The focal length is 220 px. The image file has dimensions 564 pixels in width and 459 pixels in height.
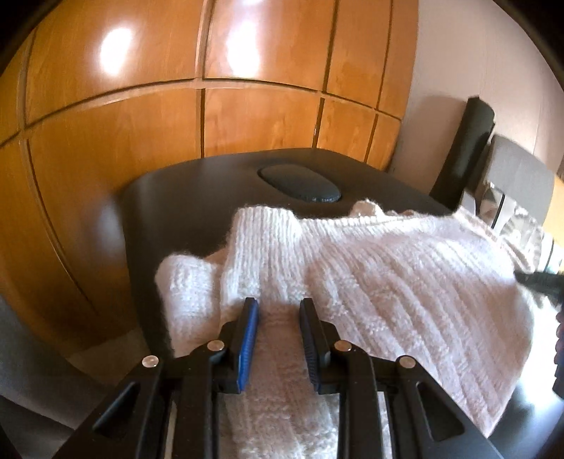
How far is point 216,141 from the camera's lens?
41.8cm

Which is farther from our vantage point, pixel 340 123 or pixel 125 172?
pixel 340 123

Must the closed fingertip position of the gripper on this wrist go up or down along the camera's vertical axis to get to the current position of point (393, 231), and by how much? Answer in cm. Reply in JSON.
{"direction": "up", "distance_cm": 4.8}

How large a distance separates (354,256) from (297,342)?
82 millimetres

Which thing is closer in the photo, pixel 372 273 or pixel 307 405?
pixel 307 405

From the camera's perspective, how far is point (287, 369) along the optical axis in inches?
3.59

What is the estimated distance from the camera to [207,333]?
10.0 centimetres

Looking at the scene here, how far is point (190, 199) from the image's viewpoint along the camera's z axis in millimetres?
270

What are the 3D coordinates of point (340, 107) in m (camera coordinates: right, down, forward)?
(0.201, -0.439, 0.572)

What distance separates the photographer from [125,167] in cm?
32.5

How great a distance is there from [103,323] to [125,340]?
0.426ft

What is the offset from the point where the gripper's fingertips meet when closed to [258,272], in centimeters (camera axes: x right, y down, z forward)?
(-1.2, -1.7, 0.3)

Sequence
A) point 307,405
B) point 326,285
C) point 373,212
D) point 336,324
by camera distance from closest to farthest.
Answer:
point 307,405
point 336,324
point 326,285
point 373,212

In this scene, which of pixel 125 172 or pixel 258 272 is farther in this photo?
pixel 125 172

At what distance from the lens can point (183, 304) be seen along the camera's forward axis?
10.6 centimetres

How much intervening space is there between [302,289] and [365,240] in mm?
83

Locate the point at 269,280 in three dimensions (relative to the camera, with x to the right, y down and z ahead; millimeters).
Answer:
(-5, 22, 131)

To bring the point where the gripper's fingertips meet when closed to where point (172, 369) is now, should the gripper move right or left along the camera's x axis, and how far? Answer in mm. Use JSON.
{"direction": "left", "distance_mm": 40}

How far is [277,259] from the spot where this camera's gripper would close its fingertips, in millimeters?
28

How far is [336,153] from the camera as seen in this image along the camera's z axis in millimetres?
543

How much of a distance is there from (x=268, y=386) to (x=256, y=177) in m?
0.318

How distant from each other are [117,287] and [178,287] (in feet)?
1.720

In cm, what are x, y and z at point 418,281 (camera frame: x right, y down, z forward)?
(10.4, 2.7, 13.4)

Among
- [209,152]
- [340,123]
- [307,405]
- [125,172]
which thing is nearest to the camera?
[307,405]

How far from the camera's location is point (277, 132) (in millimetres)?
499

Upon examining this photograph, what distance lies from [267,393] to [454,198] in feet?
3.441

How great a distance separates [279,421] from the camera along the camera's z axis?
0.234 feet
